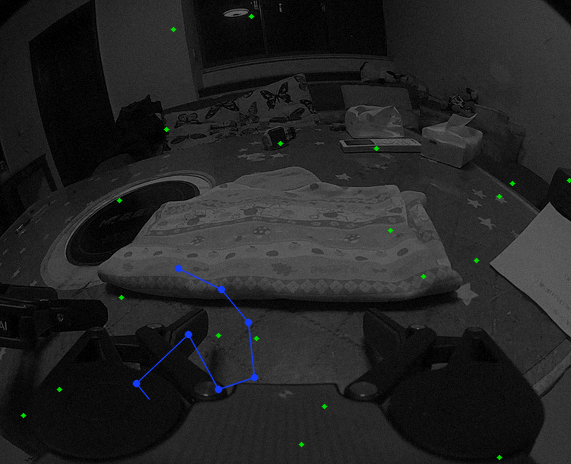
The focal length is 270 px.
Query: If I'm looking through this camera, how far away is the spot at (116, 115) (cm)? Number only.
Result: 175.5
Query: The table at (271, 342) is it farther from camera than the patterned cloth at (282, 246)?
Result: no
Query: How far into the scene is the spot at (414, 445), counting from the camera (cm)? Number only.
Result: 3.5
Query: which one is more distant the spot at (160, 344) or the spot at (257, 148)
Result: spot at (257, 148)
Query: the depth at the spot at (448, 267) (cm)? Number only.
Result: 16.6
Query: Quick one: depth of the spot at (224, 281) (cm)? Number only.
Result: 19.0
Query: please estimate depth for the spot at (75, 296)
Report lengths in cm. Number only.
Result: 21.8
